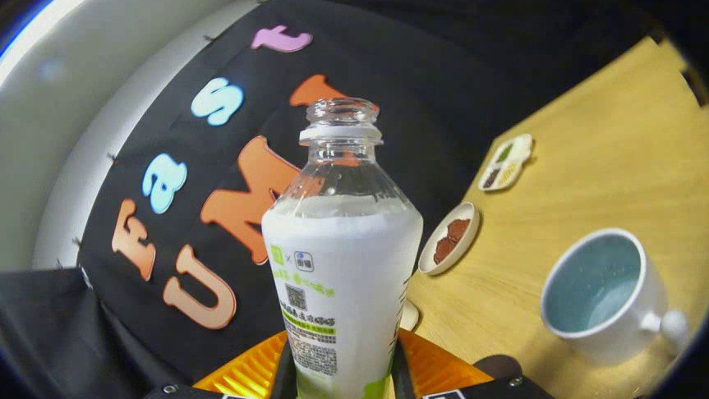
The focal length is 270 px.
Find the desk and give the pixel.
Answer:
(631, 140)

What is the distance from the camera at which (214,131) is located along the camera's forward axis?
2.620 ft

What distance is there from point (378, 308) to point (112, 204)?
1288mm

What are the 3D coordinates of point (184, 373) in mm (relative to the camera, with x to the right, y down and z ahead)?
(-642, 746, 651)

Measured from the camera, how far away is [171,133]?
828 mm

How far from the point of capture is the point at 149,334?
685mm

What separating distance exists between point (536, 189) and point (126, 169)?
53.51 inches

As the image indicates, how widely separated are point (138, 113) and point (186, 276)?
1.52 m

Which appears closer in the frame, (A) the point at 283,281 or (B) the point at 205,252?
(A) the point at 283,281

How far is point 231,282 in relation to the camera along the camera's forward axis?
709 mm

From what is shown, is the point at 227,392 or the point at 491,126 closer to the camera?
the point at 227,392

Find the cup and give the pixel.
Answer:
(602,295)

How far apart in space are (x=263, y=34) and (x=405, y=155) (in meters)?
0.86

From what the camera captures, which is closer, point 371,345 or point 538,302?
point 371,345

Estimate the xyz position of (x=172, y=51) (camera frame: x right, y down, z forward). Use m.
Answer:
(-1.434, -1.430, 1.472)

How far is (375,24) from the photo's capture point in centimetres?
86.0

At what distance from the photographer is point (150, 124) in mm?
866

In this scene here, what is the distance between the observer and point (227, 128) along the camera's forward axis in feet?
2.61

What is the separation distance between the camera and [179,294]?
0.71 m
